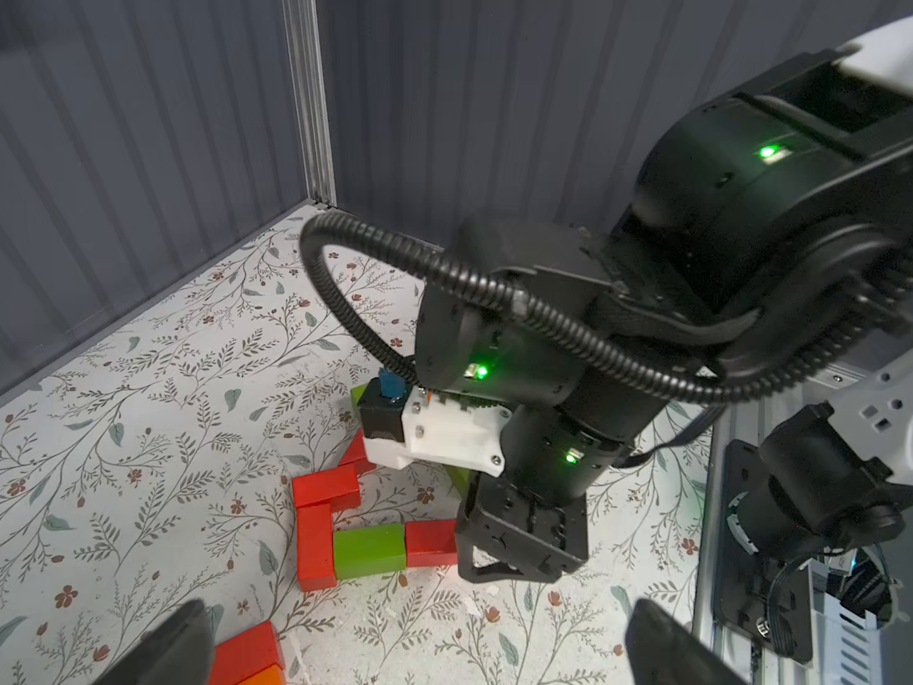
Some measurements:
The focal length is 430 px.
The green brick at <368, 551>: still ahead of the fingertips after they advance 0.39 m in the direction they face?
no
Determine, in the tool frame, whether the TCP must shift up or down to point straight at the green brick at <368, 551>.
down
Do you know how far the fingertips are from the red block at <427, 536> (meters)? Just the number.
0.286
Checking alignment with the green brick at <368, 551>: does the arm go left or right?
left
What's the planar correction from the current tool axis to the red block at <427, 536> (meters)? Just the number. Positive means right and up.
[0.009, -0.193]
